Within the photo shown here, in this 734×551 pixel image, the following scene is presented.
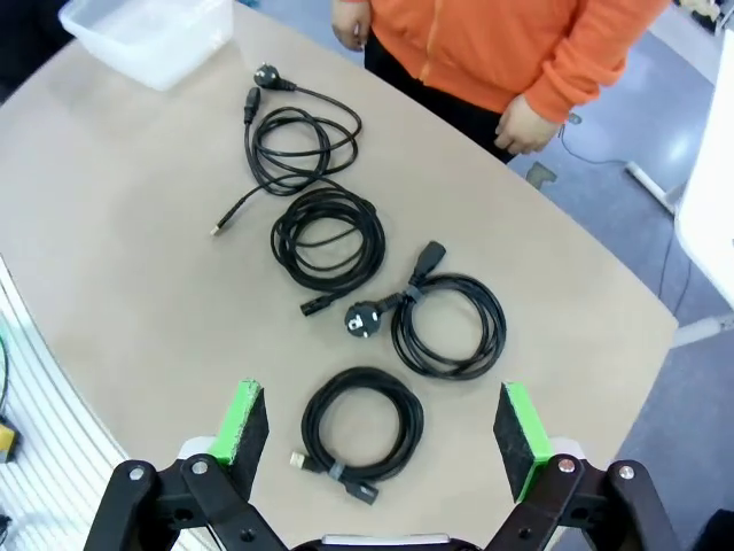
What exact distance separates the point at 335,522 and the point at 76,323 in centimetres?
40.0

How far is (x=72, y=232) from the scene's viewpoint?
478 mm

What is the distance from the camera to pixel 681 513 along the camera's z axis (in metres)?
1.15

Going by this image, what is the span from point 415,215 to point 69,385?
2.008 ft

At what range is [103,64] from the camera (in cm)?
58.1

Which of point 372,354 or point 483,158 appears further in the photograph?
point 483,158

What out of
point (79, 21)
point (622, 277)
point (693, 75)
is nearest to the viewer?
point (622, 277)

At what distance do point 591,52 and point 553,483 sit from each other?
58.4cm

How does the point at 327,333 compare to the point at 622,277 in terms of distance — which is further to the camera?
the point at 622,277

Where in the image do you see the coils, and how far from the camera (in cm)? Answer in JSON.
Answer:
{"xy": [327, 235], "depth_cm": 49.0}

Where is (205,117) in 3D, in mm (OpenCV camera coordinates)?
(-239, -244, 541)

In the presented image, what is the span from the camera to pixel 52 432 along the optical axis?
0.53 meters

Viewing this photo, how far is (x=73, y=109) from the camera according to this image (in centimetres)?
54.7

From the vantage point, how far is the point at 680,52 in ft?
6.72

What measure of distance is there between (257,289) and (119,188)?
265 mm

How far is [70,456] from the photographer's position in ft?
1.69

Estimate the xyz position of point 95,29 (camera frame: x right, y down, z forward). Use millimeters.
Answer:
(-534, -499, 570)

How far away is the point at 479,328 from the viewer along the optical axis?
463 mm
